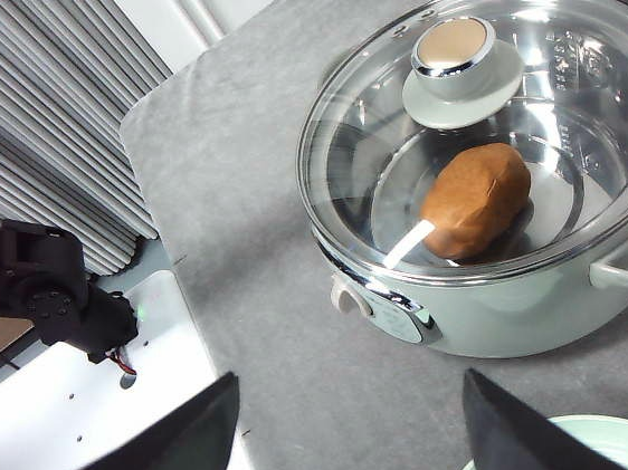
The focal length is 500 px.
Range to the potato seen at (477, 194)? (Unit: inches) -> That's 13.1 in.
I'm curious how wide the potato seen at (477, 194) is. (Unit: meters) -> Best guess: 0.060 m.
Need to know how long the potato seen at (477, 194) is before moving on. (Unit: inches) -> I'd say 3.5 in.
